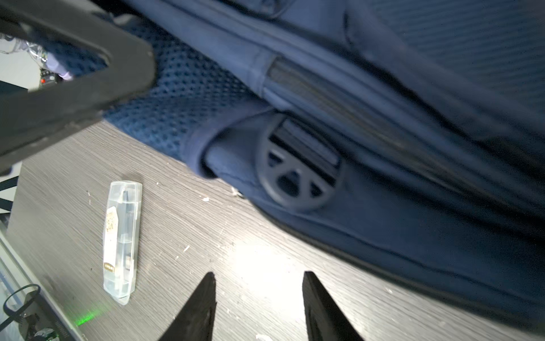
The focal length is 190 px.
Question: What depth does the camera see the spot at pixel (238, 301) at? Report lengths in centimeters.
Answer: It's roughly 18.8 centimeters from the lens.

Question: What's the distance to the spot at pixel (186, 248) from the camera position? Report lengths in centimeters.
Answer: 21.3 centimeters, roughly.

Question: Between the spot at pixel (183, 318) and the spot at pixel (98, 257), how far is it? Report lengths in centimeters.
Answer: My estimate is 29.4 centimeters.

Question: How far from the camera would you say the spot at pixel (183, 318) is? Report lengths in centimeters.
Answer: Maybe 6.6 centimeters.

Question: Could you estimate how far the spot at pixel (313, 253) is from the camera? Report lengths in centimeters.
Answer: 16.4 centimeters.

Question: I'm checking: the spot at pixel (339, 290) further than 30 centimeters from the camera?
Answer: no

